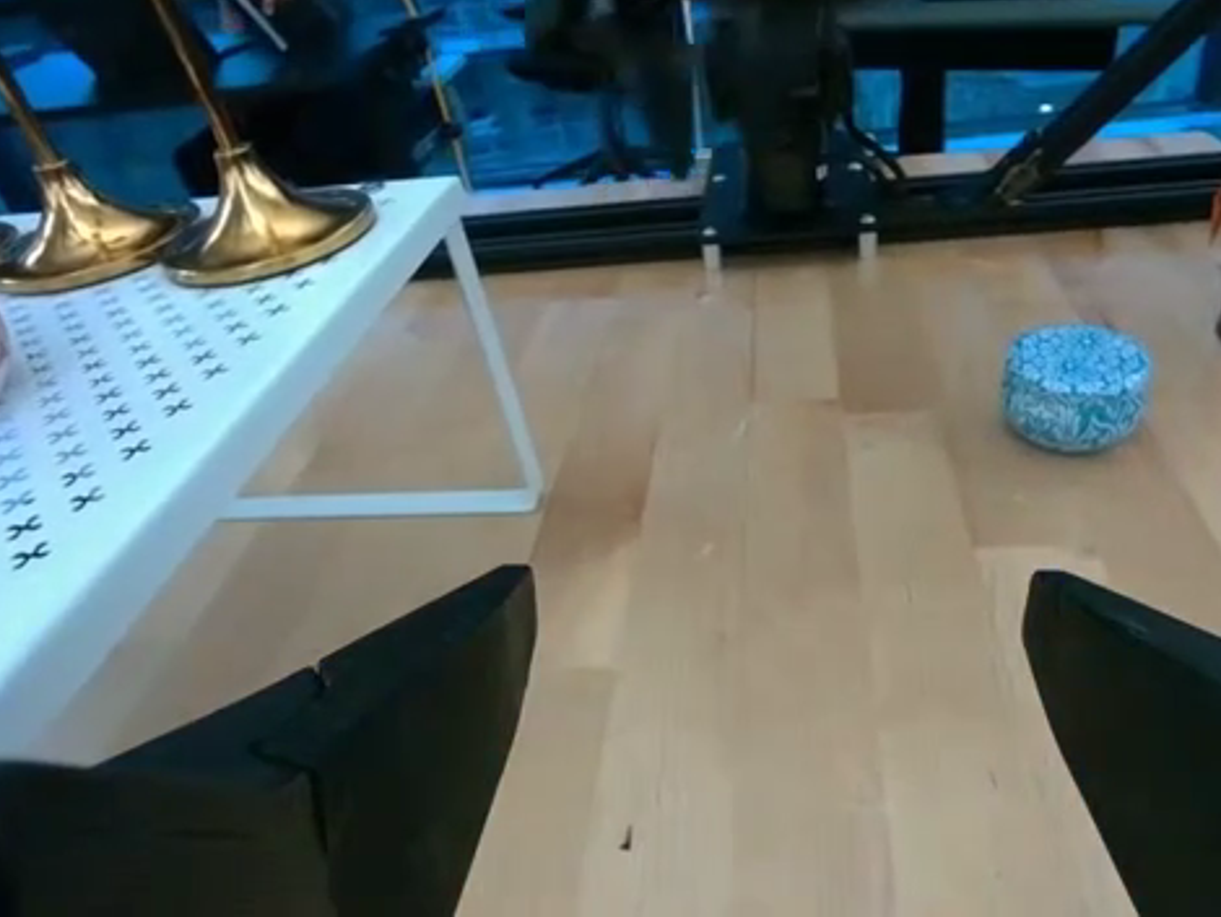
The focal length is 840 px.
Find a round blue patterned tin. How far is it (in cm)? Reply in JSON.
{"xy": [1074, 370], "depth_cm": 37.4}
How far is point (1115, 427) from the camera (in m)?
0.37
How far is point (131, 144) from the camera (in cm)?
201.8
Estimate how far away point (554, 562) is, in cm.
36.7
